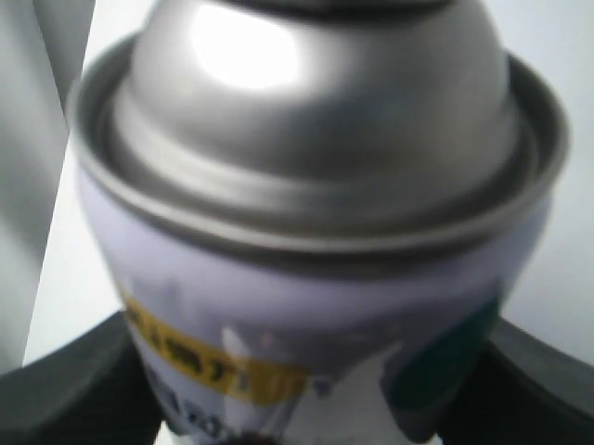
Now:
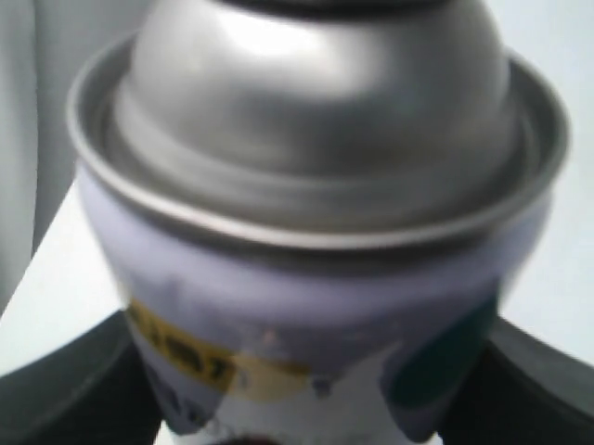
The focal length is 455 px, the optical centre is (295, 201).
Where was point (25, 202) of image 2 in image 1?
[50, 139]
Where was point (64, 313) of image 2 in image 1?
[92, 244]
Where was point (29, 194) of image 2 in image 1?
[51, 130]
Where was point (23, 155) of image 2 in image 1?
[32, 90]
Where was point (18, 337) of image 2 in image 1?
[62, 272]
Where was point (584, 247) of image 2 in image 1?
out of view
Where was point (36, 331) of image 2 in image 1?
[74, 264]
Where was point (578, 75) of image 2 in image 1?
out of view
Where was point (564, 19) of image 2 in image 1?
out of view
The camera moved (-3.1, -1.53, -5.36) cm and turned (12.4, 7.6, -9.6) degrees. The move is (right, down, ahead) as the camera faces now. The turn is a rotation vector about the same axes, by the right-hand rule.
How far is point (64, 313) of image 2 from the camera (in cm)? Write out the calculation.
Match in image 1: (92, 244)
Lens distortion: small
With the camera's turn undone = (92, 244) rotated by (-12.4, -7.6, 9.6) degrees = (-9, 309)
Parallax in x = -9 − 64 = -73 px
Pixels from centre = -9 − 295 = -304 px
Depth = (focal length × move right − pixels from centre × move ahead) / parallax = (455 × (-3.1) − (-304) × (-5.36)) / (-73) = (-1410.5 − 1629.44) / (-73) = -3039.94 / (-73) = 41.6 cm
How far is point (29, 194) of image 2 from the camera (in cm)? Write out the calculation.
Match in image 1: (51, 130)
Lens distortion: small
With the camera's turn undone = (51, 130) rotated by (-12.4, -7.6, 9.6) degrees = (-18, 180)
Parallax in x = -18 − 29 = -47 px
Pixels from centre = -18 − 295 = -313 px
Depth = (focal length × move right − pixels from centre × move ahead) / parallax = (455 × (-3.1) − (-313) × (-5.36)) / (-47) = (-1410.5 − 1677.68) / (-47) = -3088.18 / (-47) = 65.7 cm
